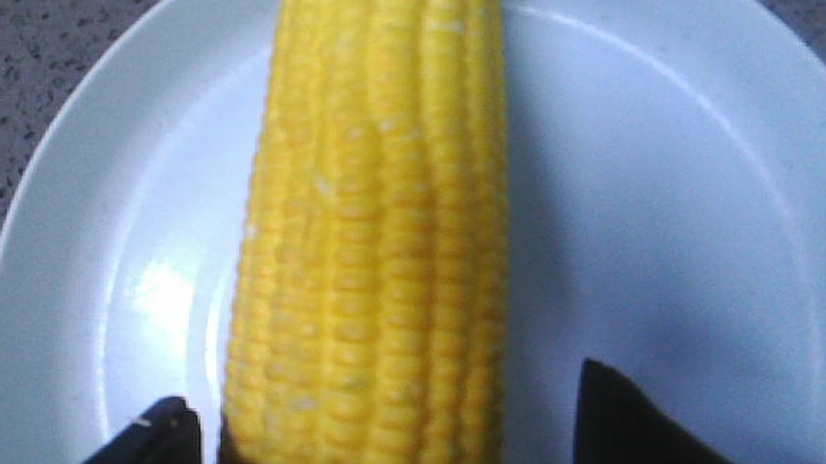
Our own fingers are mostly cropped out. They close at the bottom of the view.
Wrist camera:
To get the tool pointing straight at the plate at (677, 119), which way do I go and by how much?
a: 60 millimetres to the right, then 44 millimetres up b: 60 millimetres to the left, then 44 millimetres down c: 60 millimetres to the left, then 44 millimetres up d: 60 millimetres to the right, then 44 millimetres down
a: 60 millimetres to the right, then 44 millimetres up
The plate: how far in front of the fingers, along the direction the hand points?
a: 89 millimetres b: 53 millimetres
b: 53 millimetres
